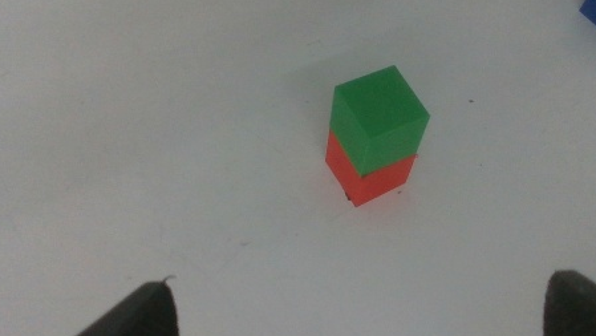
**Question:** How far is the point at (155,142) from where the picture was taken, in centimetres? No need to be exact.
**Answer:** Roughly 51 centimetres.

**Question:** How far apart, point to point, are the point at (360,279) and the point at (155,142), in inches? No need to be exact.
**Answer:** Roughly 8 inches.

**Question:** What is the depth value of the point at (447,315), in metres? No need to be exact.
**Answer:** Roughly 0.44 metres.

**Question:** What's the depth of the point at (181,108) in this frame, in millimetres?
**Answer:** Roughly 527 millimetres.

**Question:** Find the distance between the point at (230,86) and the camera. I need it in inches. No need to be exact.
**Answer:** Roughly 21 inches.

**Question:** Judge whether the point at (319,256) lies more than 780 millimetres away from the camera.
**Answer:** No.

